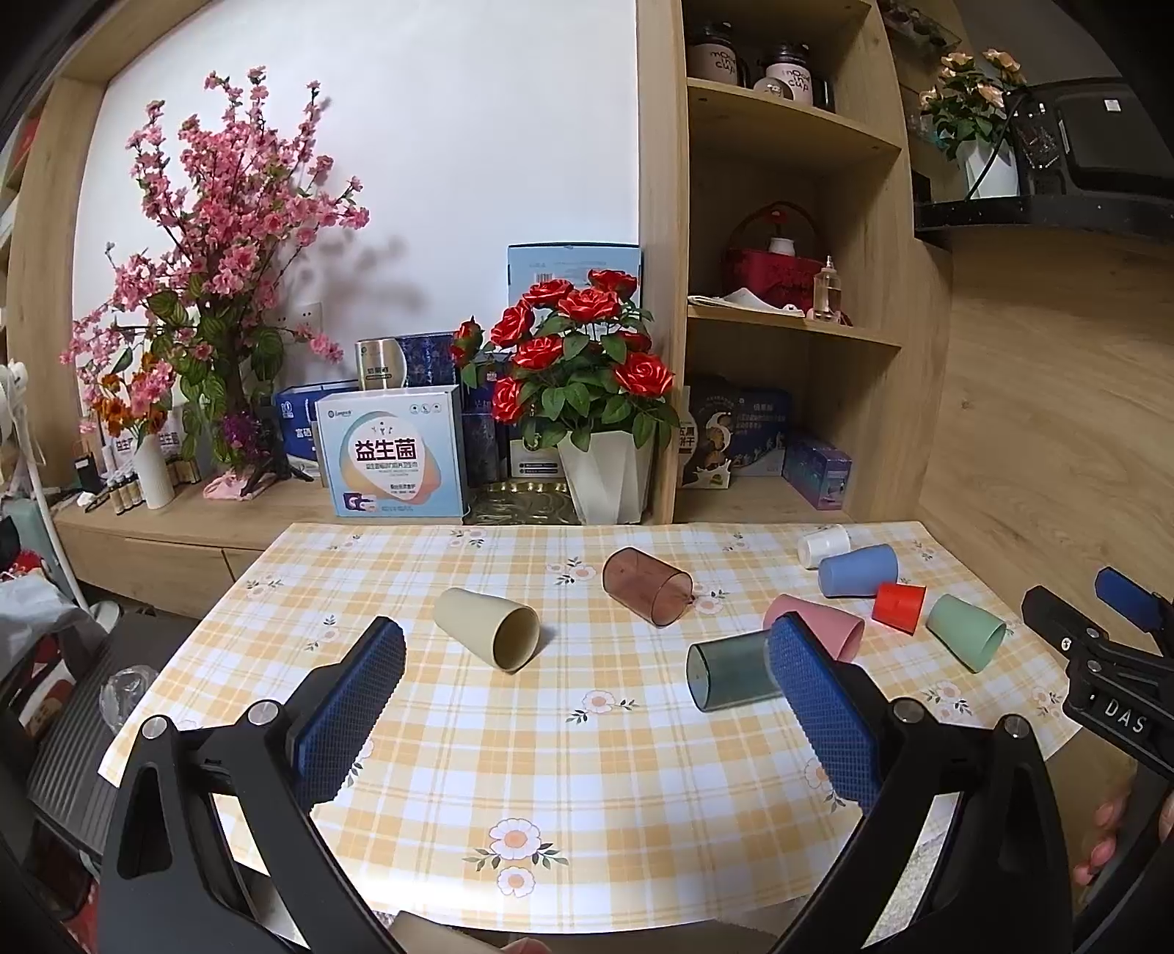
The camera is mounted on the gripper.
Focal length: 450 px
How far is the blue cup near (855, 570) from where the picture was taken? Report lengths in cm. 51.9 centimetres
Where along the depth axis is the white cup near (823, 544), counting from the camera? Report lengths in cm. 59.2 centimetres
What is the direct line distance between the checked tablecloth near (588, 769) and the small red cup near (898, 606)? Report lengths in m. 0.421 metres
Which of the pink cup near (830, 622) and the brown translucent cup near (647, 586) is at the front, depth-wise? the pink cup
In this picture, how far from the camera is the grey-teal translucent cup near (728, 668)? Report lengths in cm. 36.9 centimetres
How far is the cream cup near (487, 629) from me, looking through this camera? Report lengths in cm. 41.4 centimetres
